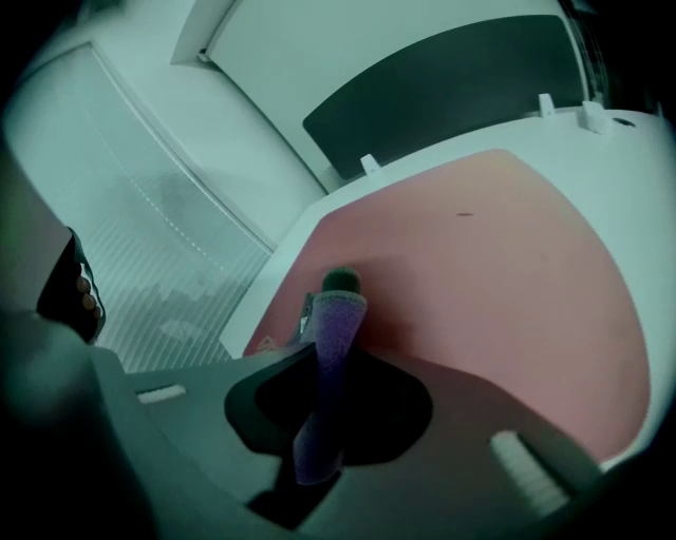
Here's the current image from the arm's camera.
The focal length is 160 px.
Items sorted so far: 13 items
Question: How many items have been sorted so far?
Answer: 13 items

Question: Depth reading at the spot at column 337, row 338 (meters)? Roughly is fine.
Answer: 0.09

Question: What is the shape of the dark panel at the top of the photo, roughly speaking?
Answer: Four-sided with a curved edge

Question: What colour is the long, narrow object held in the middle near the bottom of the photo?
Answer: Purple, with a dark green end

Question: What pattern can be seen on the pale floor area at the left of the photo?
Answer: It has a pattern of thin parallel lines.

